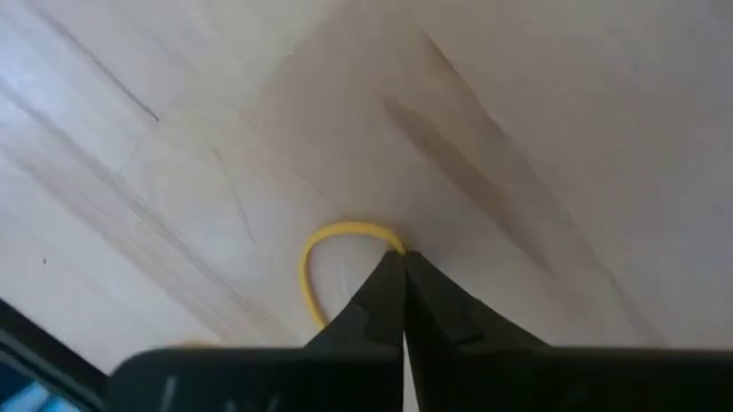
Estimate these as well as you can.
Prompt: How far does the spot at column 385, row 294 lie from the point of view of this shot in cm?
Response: 7.4 cm

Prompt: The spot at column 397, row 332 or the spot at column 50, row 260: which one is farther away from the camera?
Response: the spot at column 50, row 260

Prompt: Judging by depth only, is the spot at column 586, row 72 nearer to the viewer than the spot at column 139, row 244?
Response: yes

